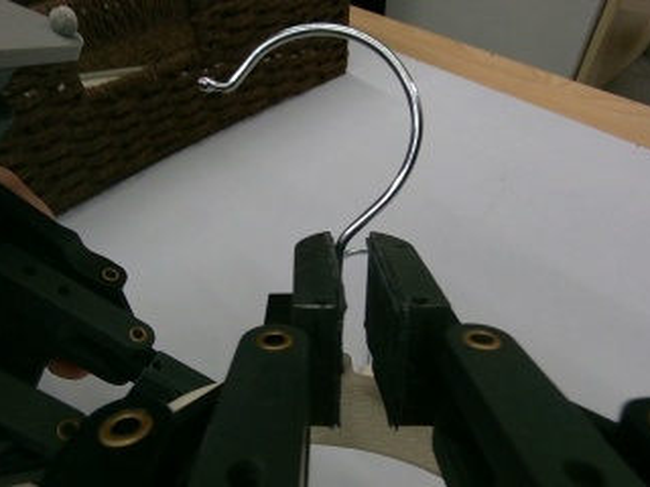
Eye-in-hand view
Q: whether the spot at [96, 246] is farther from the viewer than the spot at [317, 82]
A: No.
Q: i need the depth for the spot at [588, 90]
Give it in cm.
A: From where the picture was taken, the spot at [588, 90] is about 40.8 centimetres away.
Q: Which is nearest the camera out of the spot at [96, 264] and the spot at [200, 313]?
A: In the depth comparison of the spot at [96, 264] and the spot at [200, 313], the closer one is the spot at [96, 264].
